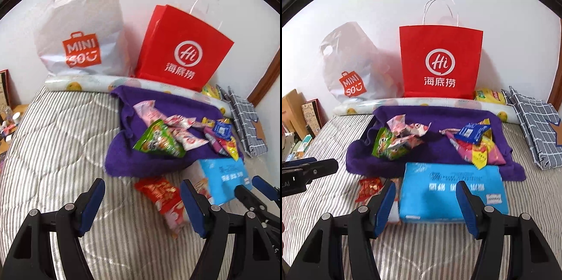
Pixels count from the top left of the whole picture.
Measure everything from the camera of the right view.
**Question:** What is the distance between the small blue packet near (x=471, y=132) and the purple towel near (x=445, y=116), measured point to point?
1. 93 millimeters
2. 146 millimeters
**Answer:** 2. 146 millimeters

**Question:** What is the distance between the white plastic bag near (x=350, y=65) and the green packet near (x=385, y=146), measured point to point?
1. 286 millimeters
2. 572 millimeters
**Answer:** 1. 286 millimeters

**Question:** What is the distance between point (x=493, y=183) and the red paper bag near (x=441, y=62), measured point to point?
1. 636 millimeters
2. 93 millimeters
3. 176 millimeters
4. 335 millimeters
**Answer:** 4. 335 millimeters

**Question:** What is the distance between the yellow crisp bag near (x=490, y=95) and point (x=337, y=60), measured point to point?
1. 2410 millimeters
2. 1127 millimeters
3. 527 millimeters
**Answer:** 3. 527 millimeters

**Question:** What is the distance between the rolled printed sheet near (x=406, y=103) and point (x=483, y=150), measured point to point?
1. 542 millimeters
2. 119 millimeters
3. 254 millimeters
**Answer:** 3. 254 millimeters

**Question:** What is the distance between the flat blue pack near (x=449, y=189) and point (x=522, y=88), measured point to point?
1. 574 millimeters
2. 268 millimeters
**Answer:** 1. 574 millimeters

